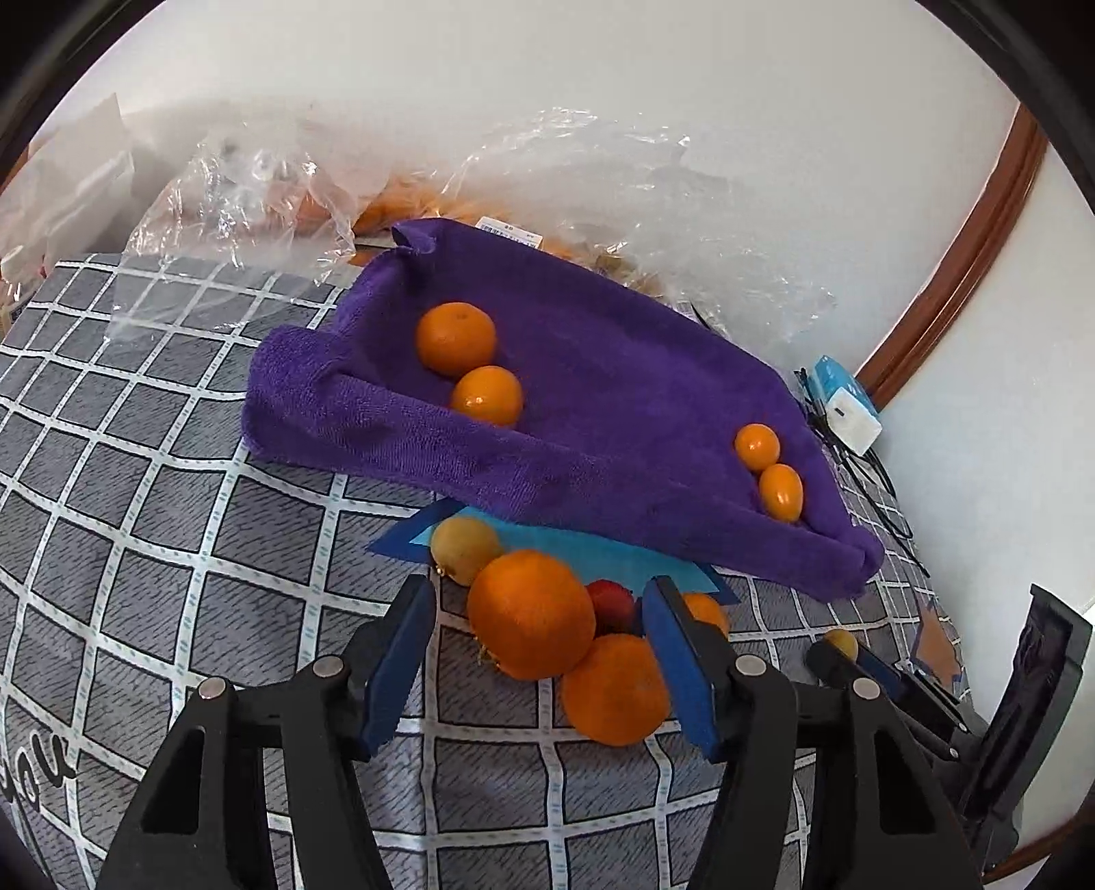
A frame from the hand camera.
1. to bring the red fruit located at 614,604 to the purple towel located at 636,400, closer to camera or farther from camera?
Farther.
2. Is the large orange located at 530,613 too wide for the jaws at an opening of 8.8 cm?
No.
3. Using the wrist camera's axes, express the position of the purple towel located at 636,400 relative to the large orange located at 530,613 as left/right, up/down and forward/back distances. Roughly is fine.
6 cm to the right / 9 cm up / 15 cm forward.
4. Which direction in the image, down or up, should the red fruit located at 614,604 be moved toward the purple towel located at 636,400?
Up.
